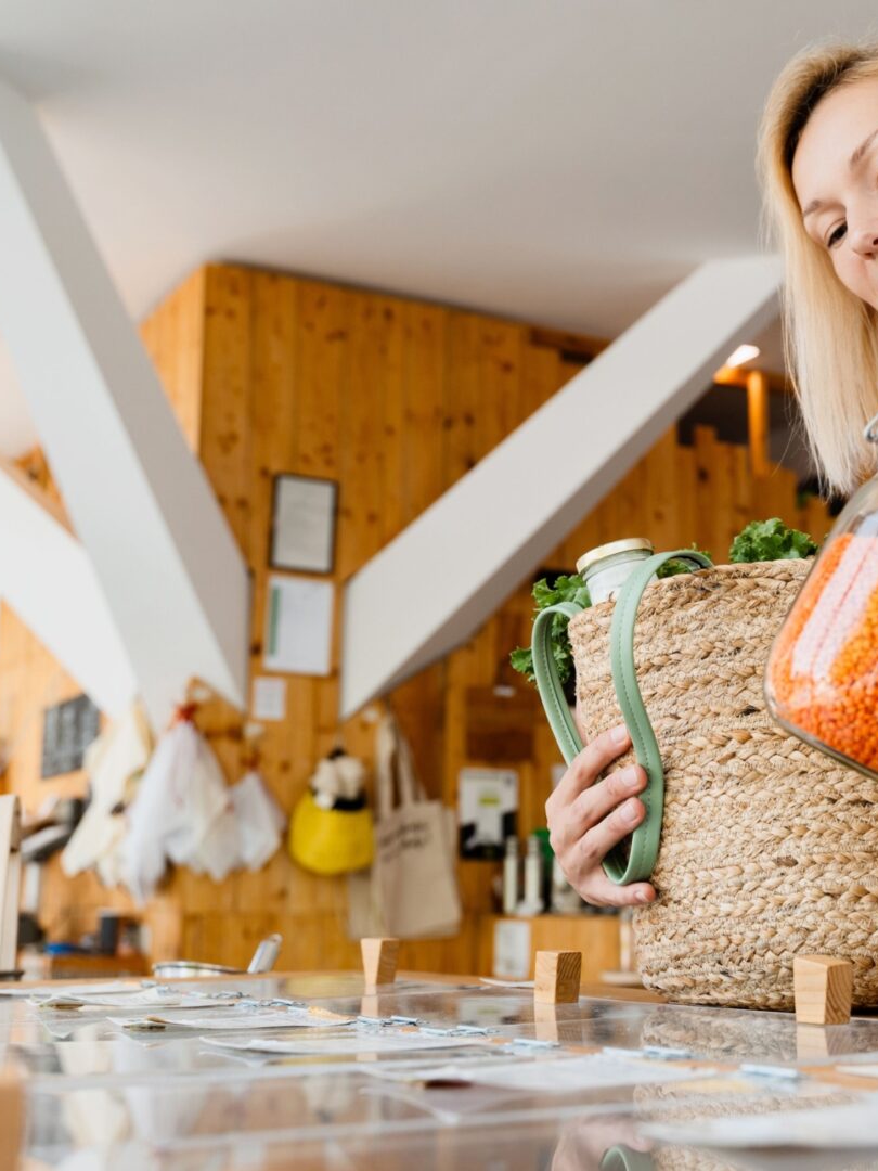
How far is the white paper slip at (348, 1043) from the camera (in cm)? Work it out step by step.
Edge pixels: (210, 1043), (487, 1043)
Actual span ≈ 11.1 cm
Span in pixels = 487 - 210 = 277 px
Focal length ≈ 1620 px
Distance from the camera = focal length × actual span / span in pixels = 1620 × 11.1 / 277 = 64.9 cm
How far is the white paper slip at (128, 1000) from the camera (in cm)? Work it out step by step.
Edge pixels: (44, 997), (244, 997)
Actual span ≈ 11.1 cm
Span in pixels = 244 - 44 = 200 px
Distance from the camera = focal length × actual span / span in pixels = 1620 × 11.1 / 200 = 89.9 cm
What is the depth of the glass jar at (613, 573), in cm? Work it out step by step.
Edge pixels: (581, 581), (655, 551)
Actual span ≈ 4.8 cm
Span in pixels = √((655 - 581)² + (581 - 551)²) = 80 px
Distance from the camera = focal length × actual span / span in pixels = 1620 × 4.8 / 80 = 97.2 cm
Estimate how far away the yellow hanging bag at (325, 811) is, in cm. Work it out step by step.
Edge pixels: (334, 749), (334, 876)
Actual span ≈ 36.2 cm
Span in pixels = 876 - 749 = 127 px
Distance from the camera = focal length × actual span / span in pixels = 1620 × 36.2 / 127 = 461.8 cm
